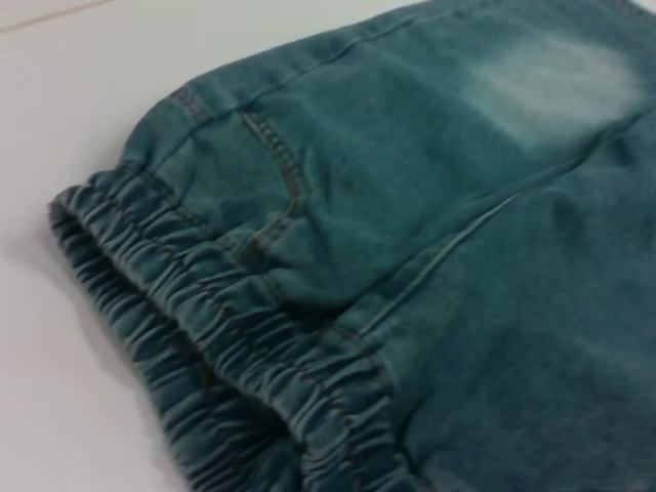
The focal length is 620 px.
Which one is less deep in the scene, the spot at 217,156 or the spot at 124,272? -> the spot at 124,272
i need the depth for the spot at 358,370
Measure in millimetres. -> 235 mm
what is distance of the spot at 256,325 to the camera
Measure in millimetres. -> 243 mm
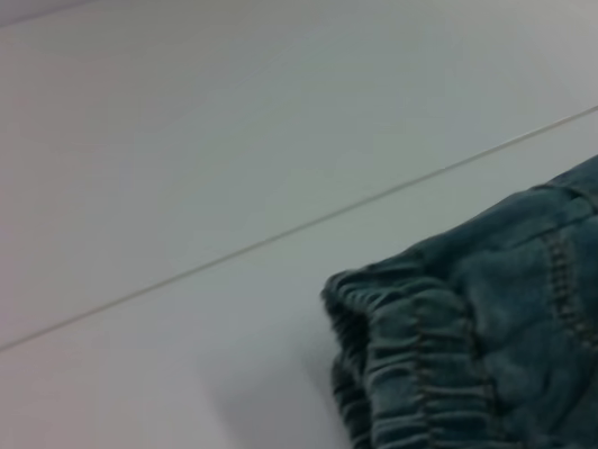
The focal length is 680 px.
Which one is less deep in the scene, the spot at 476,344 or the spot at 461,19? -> the spot at 476,344
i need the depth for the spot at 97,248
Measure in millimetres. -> 389 mm
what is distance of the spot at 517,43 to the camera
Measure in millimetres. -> 524 mm
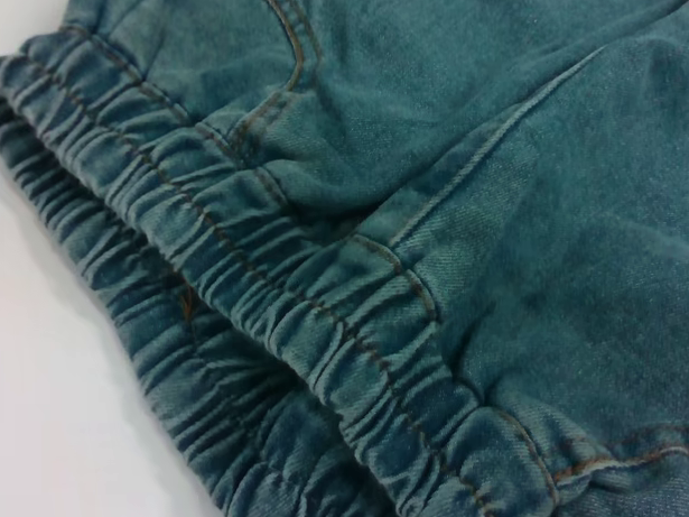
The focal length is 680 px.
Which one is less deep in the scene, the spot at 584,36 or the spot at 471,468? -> the spot at 471,468
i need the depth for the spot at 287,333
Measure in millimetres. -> 186 mm
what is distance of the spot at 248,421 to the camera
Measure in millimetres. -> 188 mm
